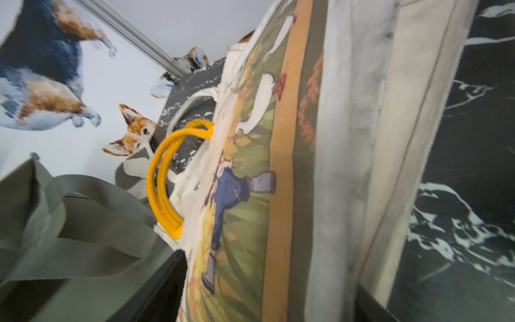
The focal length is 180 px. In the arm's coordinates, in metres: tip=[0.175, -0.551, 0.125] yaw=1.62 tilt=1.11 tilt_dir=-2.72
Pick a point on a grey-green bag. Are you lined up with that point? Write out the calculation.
Grey-green bag: at (63, 278)
Where the gripper would land if lowered straight down: (320, 262)
Offset right in the image ~ -0.268 m
Offset up in the image ~ -0.016 m
Image right, in the arm's axes = (cos(yaw), sin(yaw)) = (cos(1.62), sin(1.62)) = (-0.049, 0.999)
Image up, in the arm's axes = (-sin(yaw), cos(yaw)) = (-0.999, -0.049)
Move = offset right * image right + offset up * image up = -0.268 * (-0.049, 0.999) + (-0.016) * (-0.999, -0.049) = (0.029, -0.267) m
New position = tip + move = (0.175, -0.551) + (0.029, -0.267) = (0.204, -0.818) m
Distance to move = sqrt(0.029**2 + (-0.267)**2) = 0.269 m
Lined up (within 0.02 m)? 0.269 >= 0.02, so no
